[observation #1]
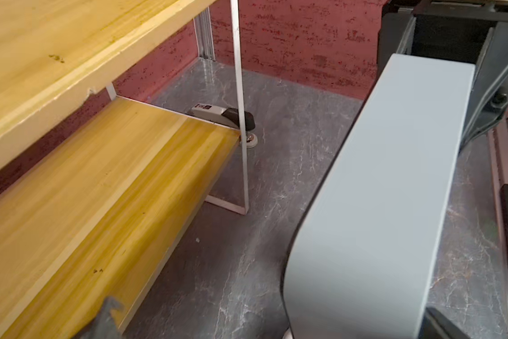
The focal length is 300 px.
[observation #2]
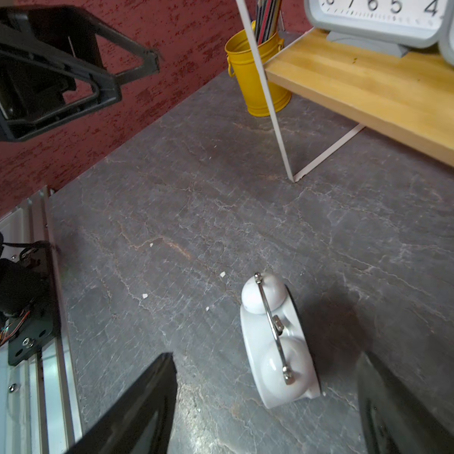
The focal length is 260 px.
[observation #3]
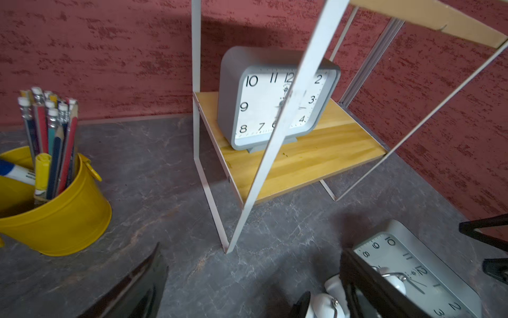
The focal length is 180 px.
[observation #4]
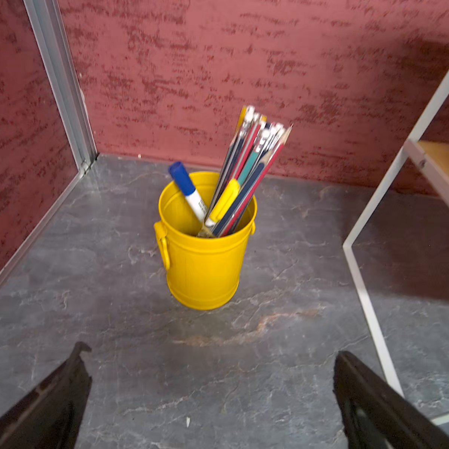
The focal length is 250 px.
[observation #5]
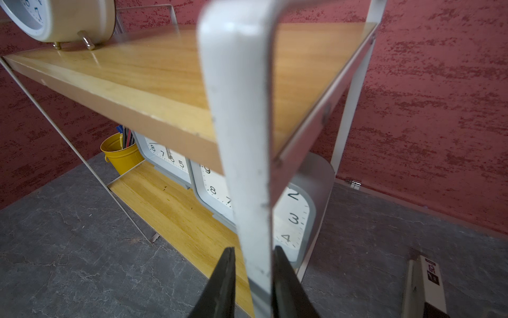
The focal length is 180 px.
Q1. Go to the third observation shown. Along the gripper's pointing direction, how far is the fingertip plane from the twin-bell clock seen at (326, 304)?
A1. 1.9 inches

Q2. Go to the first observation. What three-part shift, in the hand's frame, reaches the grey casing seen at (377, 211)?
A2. 1.4 inches to the right, then 1.0 inches up, then 0.8 inches forward

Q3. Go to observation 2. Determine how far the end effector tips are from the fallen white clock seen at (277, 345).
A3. 3.3 inches

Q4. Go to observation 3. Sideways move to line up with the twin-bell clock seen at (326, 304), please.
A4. 3.3 inches to the right

